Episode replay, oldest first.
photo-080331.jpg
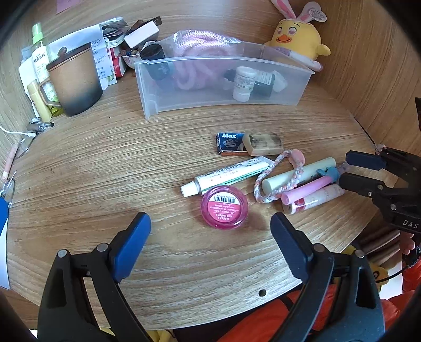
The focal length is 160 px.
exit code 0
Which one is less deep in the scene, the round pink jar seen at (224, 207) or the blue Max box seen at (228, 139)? the round pink jar
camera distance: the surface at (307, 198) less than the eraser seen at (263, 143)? yes
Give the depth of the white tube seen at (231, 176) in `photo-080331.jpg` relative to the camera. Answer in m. 0.132 m
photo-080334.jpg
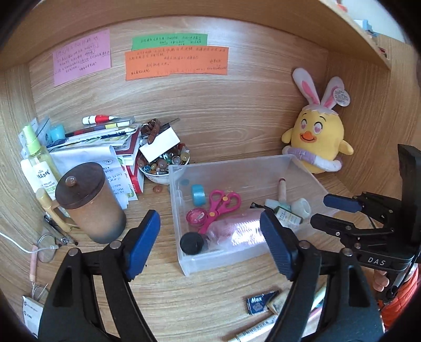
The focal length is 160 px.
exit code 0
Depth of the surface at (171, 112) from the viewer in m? 0.326 m
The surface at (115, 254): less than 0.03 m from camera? no
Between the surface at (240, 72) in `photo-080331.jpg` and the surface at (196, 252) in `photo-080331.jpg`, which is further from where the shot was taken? the surface at (240, 72) in `photo-080331.jpg`
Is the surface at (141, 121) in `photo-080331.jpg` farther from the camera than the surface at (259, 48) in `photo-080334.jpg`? no
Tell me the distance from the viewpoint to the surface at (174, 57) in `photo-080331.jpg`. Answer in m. 0.138 m
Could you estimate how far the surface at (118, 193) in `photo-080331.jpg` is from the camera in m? 0.129 m
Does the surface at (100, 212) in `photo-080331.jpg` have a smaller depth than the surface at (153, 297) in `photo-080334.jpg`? yes
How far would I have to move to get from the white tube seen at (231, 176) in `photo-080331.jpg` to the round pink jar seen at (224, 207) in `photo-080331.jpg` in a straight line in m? 0.028 m
